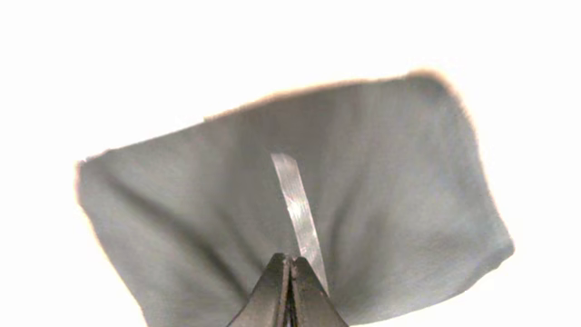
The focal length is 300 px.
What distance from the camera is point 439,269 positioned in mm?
200

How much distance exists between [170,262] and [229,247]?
3.9 cm

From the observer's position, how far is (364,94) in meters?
0.179

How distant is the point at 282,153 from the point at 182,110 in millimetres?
72

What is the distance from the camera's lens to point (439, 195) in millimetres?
193

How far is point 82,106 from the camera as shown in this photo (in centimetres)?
19.2

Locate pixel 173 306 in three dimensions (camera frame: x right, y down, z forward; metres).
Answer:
(-0.079, 0.095, 0.196)

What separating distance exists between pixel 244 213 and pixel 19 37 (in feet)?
0.579

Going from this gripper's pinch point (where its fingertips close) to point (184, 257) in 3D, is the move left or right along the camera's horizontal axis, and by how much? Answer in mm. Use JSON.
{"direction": "left", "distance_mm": 68}

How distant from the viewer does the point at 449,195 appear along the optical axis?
19.4 cm

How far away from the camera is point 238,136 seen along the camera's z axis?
0.611ft

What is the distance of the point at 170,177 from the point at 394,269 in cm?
15.8

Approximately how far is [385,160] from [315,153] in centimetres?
4.4

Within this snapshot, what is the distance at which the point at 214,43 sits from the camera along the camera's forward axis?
7.21 inches

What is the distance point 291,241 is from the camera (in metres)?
0.191

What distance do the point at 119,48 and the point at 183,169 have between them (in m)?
0.086

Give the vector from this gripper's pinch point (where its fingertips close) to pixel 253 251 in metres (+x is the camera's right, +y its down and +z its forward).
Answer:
(-0.024, 0.023, 0.097)

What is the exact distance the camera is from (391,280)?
0.197 m

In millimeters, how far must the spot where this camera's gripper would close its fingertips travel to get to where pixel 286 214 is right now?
95

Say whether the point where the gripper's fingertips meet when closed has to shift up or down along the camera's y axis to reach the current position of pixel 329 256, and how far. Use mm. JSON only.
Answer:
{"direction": "down", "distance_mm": 26}

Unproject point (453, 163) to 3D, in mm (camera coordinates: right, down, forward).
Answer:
(106, -1, 192)

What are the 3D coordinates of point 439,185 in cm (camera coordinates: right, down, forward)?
(9.7, 1.4, 19.2)
